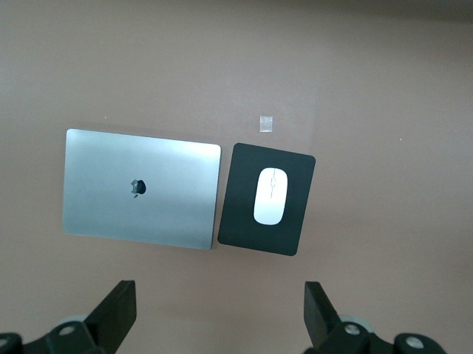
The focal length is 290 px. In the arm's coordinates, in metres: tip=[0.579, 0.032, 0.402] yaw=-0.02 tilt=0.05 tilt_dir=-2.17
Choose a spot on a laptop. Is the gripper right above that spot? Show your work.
Laptop: at (135, 188)
Where the gripper would land: (239, 185)
Offset right in the image ~ -0.202 m
Offset up in the image ~ -0.002 m
Image right, in the arm's axes = (cos(yaw), sin(yaw)) = (cos(-0.02), sin(-0.02)) = (1.000, -0.020)
Image up, in the arm's axes = (-sin(yaw), cos(yaw)) = (0.020, 1.000)
Move = offset right * image right + offset up * image up = -0.202 * (1.000, -0.020) + (-0.002) * (0.020, 1.000) = (-0.202, 0.002) m
Goal = tip + move = (0.579, 0.032) + (-0.202, 0.002) = (0.377, 0.034) m
Distance to move = sqrt((-0.202)**2 + 0.002**2) = 0.202 m
Lined up (within 0.02 m)? 0.202 >= 0.02, so no
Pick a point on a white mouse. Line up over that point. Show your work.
White mouse: at (271, 189)
Where the gripper would land: (239, 185)
Offset right in the image ~ 0.064 m
Offset up in the image ~ -0.011 m
Image right, in the arm's axes = (cos(yaw), sin(yaw)) = (cos(-0.02), sin(-0.02)) = (1.000, -0.020)
Image up, in the arm's axes = (-sin(yaw), cos(yaw)) = (0.020, 1.000)
Move = offset right * image right + offset up * image up = 0.064 * (1.000, -0.020) + (-0.011) * (0.020, 1.000) = (0.064, -0.012) m
Goal = tip + move = (0.579, 0.032) + (0.064, -0.012) = (0.643, 0.020) m
Distance to move = sqrt(0.064**2 + (-0.012)**2) = 0.065 m
Lined up to begin with (within 0.02 m)? 0.065 >= 0.02, so no
